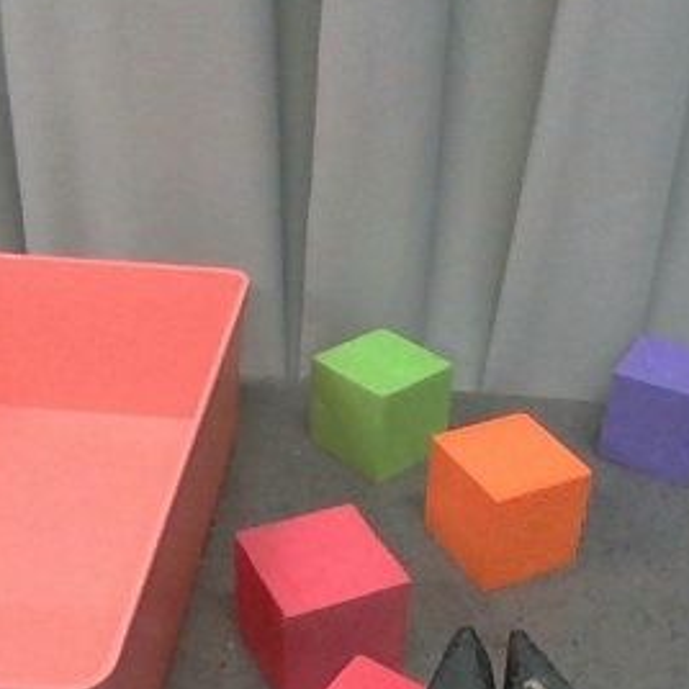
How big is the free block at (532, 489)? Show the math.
True span ≈ 9.5 cm
Edge pixels: (427, 524), (591, 470)
Apparent span = √((591 - 427)² + (524 - 470)²) = 173 px
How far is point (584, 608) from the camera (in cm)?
53.0
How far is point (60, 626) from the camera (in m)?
0.49
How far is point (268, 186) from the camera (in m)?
0.63
